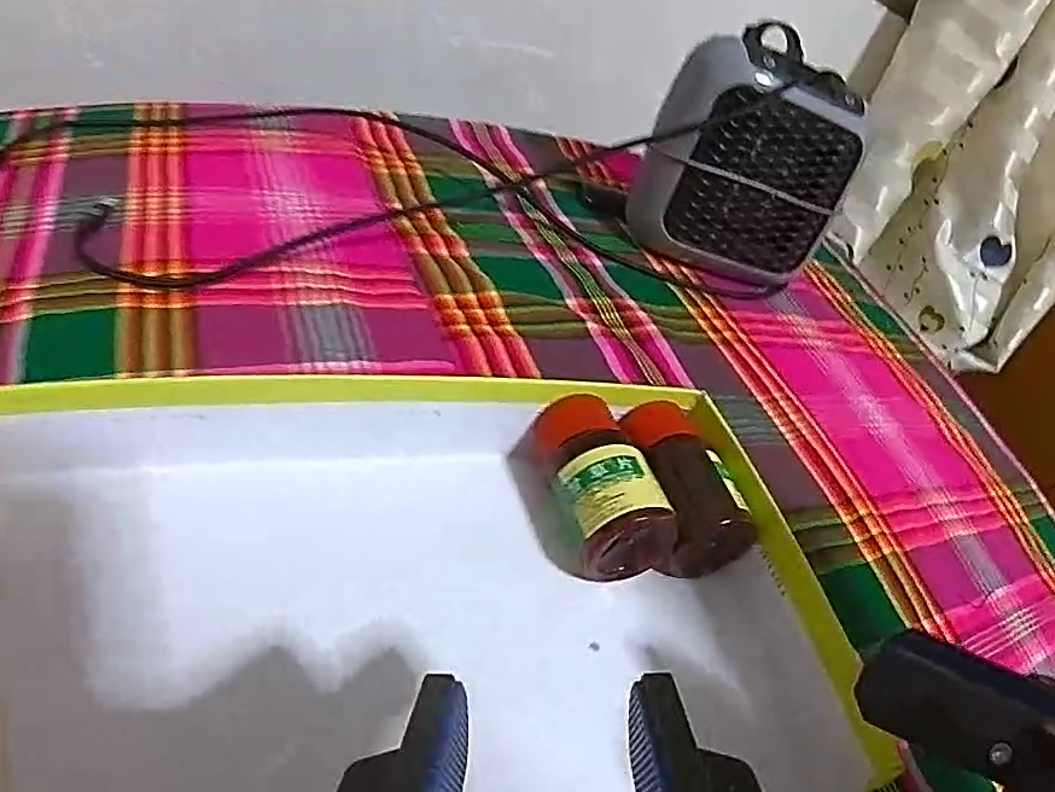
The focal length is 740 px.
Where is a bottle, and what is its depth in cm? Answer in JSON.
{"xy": [713, 517], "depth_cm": 22.7}
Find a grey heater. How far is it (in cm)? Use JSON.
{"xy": [740, 201], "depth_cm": 36.4}
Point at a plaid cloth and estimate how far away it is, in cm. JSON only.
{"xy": [821, 359], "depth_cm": 39.3}
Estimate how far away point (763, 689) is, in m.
0.228
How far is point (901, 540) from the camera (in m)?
0.310
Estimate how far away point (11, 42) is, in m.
0.360
